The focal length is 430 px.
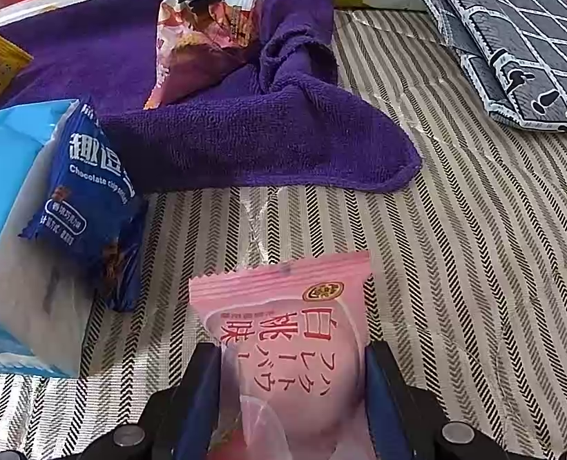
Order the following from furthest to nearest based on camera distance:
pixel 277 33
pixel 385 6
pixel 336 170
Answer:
pixel 385 6 > pixel 277 33 > pixel 336 170

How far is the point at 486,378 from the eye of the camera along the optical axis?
0.12 metres

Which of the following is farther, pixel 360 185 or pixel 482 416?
pixel 360 185

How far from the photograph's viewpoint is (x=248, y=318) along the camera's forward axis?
112 millimetres

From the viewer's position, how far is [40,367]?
0.11 m

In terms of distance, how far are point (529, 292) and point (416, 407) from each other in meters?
0.08

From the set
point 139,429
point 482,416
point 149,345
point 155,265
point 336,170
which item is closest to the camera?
point 139,429

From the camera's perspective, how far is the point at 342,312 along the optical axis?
0.364 ft

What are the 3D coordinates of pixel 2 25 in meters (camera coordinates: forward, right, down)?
(0.287, -0.252, -0.186)

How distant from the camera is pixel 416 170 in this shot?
0.17 m

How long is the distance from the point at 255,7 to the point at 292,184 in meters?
0.10

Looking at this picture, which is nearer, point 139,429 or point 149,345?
point 139,429

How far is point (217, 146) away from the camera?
0.16m

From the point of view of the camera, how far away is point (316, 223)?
16.3 centimetres

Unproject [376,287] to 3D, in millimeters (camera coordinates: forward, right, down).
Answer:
(141, 31, 20)

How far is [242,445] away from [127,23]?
0.32 m

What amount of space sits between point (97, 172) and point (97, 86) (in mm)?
159

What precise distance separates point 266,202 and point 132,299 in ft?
0.21

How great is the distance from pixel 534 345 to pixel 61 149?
0.16 m

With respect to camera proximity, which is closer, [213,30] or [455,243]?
[455,243]

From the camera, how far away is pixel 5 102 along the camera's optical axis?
0.24 m

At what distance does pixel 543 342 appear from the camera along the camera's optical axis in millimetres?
122

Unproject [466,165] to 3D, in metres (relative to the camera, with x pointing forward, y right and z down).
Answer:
(0.183, 0.085, -0.030)
